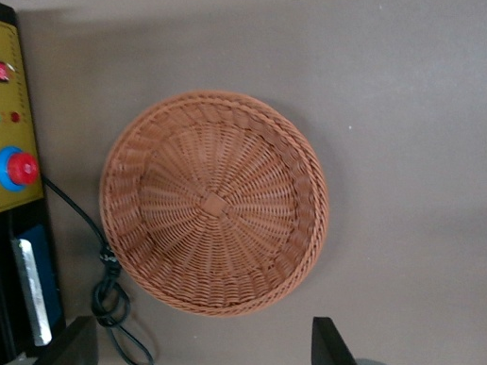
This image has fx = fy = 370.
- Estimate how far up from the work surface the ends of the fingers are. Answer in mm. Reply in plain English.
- To bring its tips level with the work surface, the hand must descend 348 mm.
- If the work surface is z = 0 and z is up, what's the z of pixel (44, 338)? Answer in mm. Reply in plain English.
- Relative to the work surface, the height of pixel (44, 338) is 93 mm.
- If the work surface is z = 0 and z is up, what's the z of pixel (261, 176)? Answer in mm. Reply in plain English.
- Pixel (261, 176) is 16 mm above the work surface.
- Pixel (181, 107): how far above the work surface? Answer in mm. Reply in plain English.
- Measured up from the work surface, pixel (181, 107) is at 49 mm.
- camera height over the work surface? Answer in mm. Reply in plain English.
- The lens's height over the work surface is 491 mm.
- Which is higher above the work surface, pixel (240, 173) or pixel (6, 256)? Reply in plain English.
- Of pixel (240, 173) and pixel (6, 256), pixel (6, 256) is higher.
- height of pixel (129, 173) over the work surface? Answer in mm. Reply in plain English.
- Measured up from the work surface, pixel (129, 173) is at 32 mm.
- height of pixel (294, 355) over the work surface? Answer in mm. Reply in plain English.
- Measured up from the work surface, pixel (294, 355) is at 0 mm.
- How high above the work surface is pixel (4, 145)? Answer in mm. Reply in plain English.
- Pixel (4, 145) is 77 mm above the work surface.
